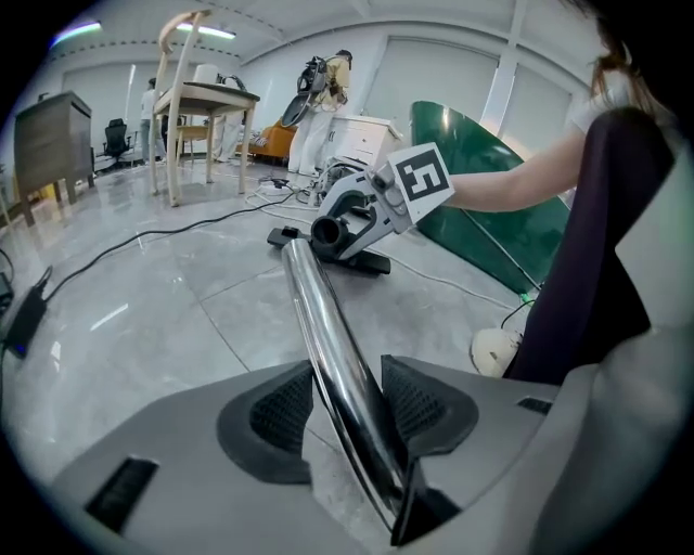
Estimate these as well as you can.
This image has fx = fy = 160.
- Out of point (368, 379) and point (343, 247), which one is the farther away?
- Farther: point (343, 247)
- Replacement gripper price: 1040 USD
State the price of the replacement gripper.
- The replacement gripper costs 1040 USD.
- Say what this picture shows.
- A fisheye view of a room with a glossy tiled floor, where a gripper in the foreground holds a shiny tube near a second gripper with a black-and-white marker, with people and furniture around.
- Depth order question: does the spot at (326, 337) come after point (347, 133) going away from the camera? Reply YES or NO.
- NO
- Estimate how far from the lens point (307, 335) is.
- The depth is 3.9 inches.
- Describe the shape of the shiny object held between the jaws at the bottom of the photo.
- It is a long, straight cylinder.
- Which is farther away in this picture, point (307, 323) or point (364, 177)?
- Point (364, 177) is further away.
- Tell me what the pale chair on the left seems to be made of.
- The chair seems to be made of wood.
